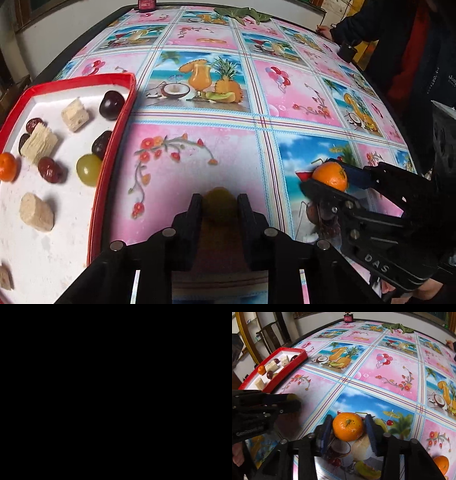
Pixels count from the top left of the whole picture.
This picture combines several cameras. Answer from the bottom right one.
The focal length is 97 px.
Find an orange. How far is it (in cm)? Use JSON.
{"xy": [347, 426], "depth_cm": 9.6}
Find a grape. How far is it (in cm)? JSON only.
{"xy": [291, 396], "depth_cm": 14.3}
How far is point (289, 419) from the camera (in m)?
0.14
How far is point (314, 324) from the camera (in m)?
1.37
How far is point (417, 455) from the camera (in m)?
0.05
